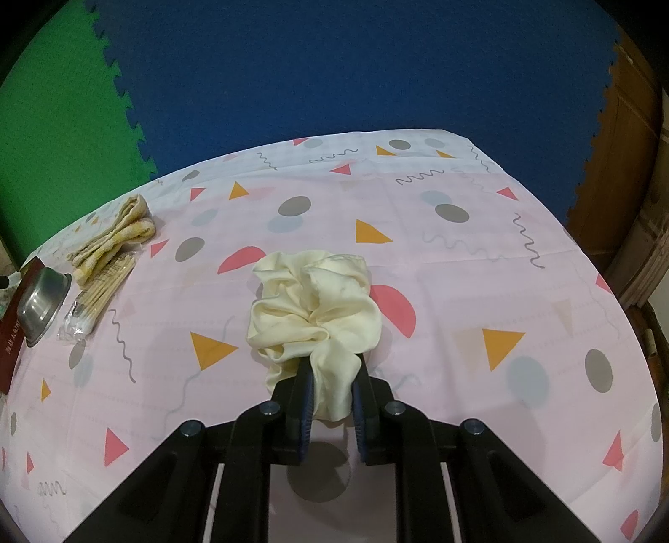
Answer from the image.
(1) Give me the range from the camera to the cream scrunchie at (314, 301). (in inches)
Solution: About 4.7 in
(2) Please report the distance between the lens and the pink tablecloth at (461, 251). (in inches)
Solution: About 6.9 in
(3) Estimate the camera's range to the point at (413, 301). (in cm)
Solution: About 14.8 cm
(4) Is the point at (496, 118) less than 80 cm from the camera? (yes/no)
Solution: Yes
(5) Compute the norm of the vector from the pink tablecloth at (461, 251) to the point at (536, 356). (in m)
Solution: About 0.093 m
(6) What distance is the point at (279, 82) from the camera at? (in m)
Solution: About 0.314 m
